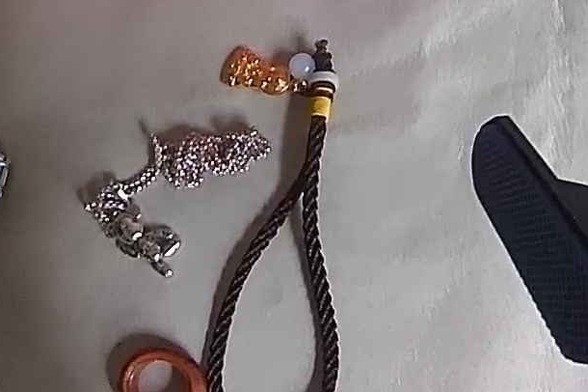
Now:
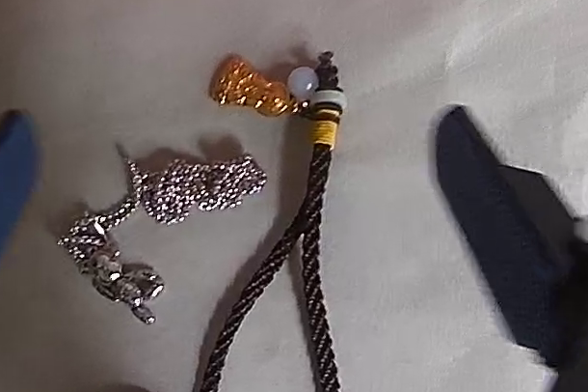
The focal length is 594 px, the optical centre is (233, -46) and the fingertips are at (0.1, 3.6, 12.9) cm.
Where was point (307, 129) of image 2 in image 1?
[305, 104]
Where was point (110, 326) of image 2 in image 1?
[132, 281]
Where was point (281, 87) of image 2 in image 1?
[283, 70]
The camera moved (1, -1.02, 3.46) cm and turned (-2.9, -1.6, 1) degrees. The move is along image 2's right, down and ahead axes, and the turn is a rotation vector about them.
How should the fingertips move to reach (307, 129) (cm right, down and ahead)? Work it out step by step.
In image 1: (305, 104)
Lens distortion: small
With the camera's turn undone = (305, 104) rotated by (2.9, 1.6, -1) degrees = (323, 71)
Disparity in y = 71 - 129 = -58 px
Pixels from centre = 71 - (-46) = 117 px
Depth = (focal length × move down - pixels from centre × move ahead) / disparity = (594 × (-1.02) - 117 × 3.46) / (-58) = (-605.88 - 404.82) / (-58) = -1010.7 / (-58) = 17.4 cm
Right of the camera ≈ 2.2 cm
Down from the camera ≈ 5.3 cm
From the fingertips = (right, down, depth) - fingertips = (2.2, 5.3, 17.4) - (0.1, 3.6, 12.9) = (2.1, 1.7, 4.5) cm
Between the fingers? no
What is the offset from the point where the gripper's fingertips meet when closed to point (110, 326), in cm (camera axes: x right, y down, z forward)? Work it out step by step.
In image 1: (132, 281)
Lens distortion: too large to triangulate
Depth by eye ≈ 15.8 cm
Right of the camera ≈ -3.9 cm
Down from the camera ≈ 11.8 cm
From the fingertips = (right, down, depth) - fingertips = (-3.9, 11.8, 15.8) - (0.1, 3.6, 12.9) = (-4.0, 8.2, 2.9) cm
Between the fingers? no
